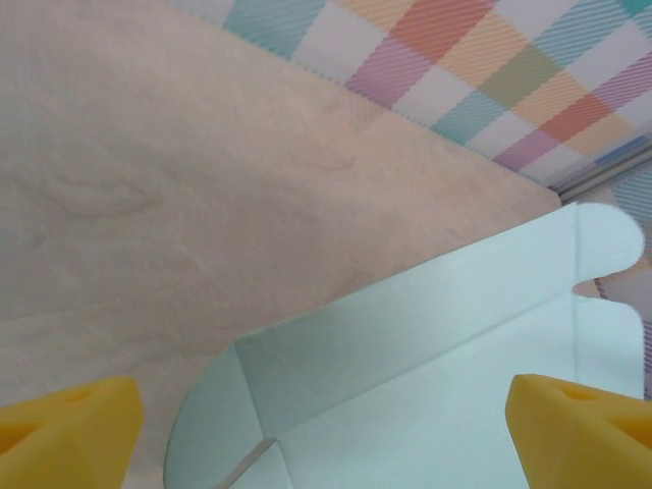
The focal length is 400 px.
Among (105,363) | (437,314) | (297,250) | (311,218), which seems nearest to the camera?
(437,314)

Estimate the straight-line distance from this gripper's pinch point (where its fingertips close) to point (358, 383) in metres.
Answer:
0.047

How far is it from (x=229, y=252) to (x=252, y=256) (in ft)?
0.065

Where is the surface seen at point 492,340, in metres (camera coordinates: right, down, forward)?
(0.069, 0.038, 0.160)

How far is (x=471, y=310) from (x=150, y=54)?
1.169ft

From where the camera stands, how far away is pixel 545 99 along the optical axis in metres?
0.615

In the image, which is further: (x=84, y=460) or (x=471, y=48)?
(x=471, y=48)

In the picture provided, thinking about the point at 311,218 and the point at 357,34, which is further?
the point at 357,34

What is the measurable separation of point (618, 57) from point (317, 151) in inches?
18.55

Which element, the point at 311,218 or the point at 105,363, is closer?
the point at 105,363

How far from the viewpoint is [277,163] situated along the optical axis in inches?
15.49

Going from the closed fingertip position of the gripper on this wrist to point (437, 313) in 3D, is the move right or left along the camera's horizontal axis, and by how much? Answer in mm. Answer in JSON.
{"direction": "right", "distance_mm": 41}

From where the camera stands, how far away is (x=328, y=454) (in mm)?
138

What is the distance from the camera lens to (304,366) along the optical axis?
12.5cm

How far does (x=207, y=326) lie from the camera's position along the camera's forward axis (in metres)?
0.284

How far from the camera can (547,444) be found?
79 mm

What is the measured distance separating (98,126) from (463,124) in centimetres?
53.7

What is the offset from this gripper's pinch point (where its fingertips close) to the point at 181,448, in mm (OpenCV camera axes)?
(-38, 20, 14)

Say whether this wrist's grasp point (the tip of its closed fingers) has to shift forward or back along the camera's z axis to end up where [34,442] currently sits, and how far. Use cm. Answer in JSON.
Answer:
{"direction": "back", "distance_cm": 3.0}

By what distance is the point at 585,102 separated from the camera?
2.071ft

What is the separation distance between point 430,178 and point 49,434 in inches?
21.31

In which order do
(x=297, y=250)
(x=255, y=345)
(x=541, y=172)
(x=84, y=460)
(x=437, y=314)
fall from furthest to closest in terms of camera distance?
1. (x=541, y=172)
2. (x=297, y=250)
3. (x=437, y=314)
4. (x=255, y=345)
5. (x=84, y=460)

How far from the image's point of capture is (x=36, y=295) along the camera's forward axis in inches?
9.13

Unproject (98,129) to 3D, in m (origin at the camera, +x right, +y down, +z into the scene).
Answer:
(-0.167, -0.087, 0.299)

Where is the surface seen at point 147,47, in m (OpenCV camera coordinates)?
(-0.157, -0.181, 0.361)

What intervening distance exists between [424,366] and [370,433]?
0.104ft

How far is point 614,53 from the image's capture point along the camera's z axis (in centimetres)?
55.1
